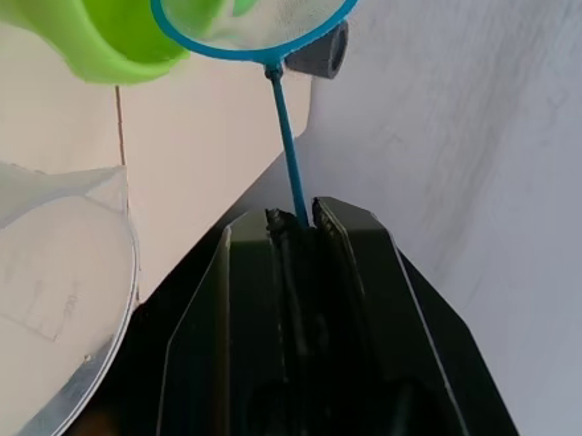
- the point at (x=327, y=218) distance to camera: 7.9 centimeters
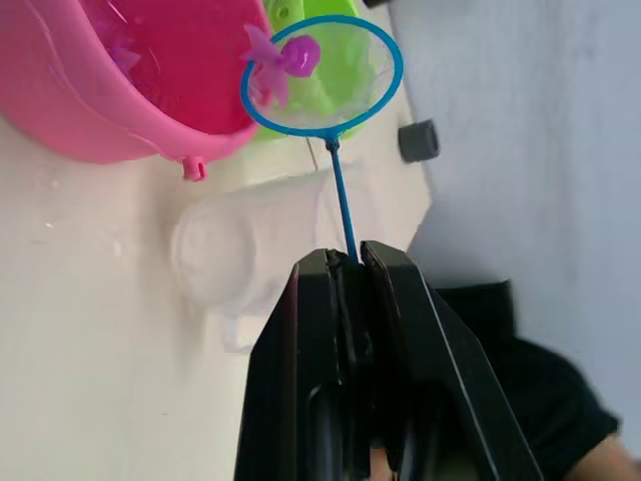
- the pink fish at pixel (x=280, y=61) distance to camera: 17.8 centimeters
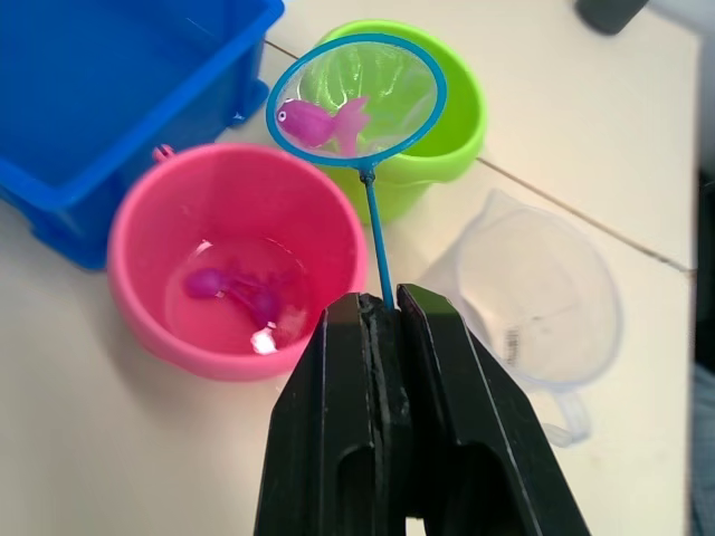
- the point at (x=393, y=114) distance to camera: 18.2 centimeters
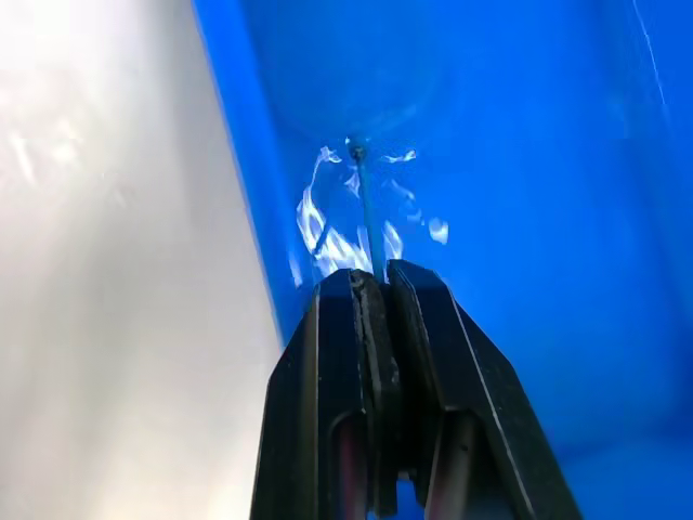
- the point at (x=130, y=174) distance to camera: 14.6 centimeters
